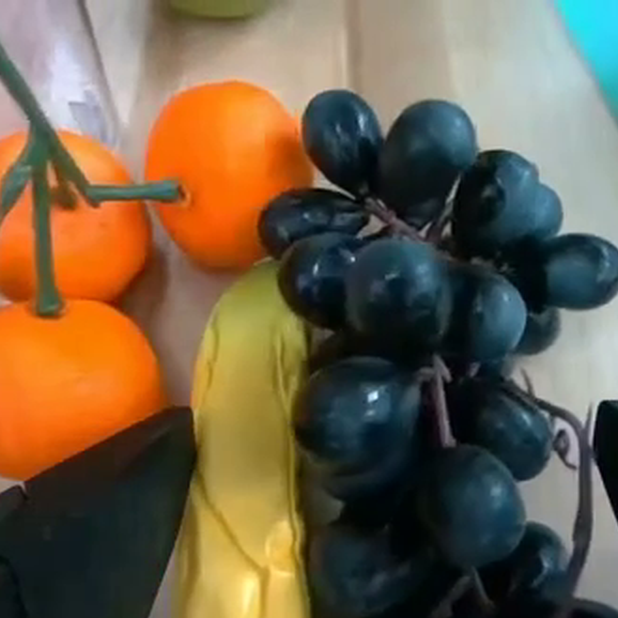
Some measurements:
**Question:** In your own frame, how far and which ways do you need to move to touch the yellow banana located at <247, 468>?
**Answer:** left: 1.1 inches; down: 0.0 inches; back: 0.3 inches

